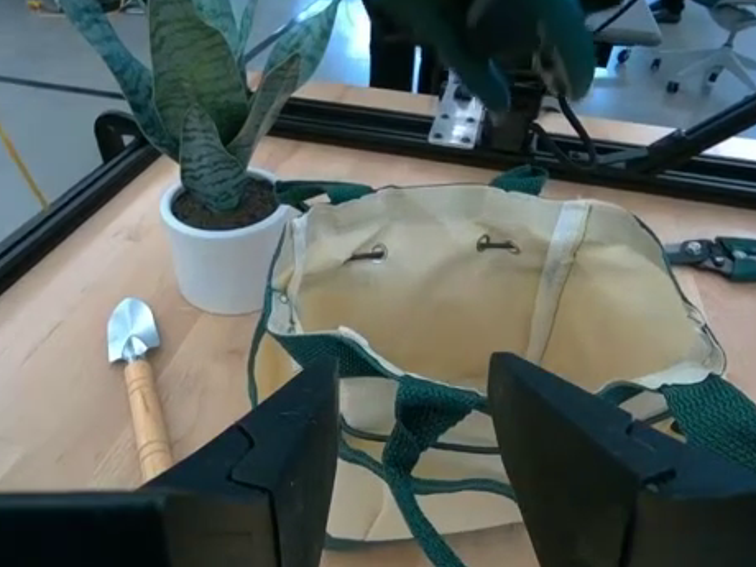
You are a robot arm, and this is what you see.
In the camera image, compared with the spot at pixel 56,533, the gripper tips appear higher.
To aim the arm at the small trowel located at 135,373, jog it 0.155 meters to the left and 0.116 meters down.
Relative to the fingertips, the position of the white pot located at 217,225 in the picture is higher.
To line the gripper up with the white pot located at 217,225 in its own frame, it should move 0.109 meters to the left and 0.034 meters down.
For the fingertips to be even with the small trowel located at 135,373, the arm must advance 0.200 meters.
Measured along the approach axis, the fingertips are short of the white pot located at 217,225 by 0.257 meters.
